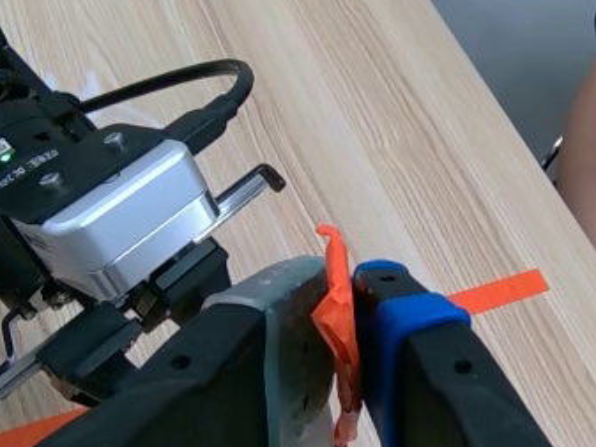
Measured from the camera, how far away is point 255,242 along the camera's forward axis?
482 millimetres

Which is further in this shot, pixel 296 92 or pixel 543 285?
pixel 296 92

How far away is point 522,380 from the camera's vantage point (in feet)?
1.494

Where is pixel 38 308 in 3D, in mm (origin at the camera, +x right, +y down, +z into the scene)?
(-91, 31, 260)

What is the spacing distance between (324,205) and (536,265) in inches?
6.69

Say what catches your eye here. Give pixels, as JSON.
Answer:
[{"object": "orange clip", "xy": [336, 301]}]

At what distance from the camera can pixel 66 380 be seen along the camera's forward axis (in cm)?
24.3

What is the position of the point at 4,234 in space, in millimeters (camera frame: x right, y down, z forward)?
(-94, 4, 242)

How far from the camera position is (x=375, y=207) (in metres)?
0.518

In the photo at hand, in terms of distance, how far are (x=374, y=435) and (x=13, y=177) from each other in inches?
10.27

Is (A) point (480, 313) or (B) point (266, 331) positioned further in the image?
(A) point (480, 313)

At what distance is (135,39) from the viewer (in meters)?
0.569

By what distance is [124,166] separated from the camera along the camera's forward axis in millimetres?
196

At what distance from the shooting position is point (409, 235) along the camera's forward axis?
50.9 cm

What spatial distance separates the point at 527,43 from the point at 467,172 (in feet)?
1.568

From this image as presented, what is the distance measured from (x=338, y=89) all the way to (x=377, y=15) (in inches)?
4.41

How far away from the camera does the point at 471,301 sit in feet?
1.591

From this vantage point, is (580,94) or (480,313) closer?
(480,313)
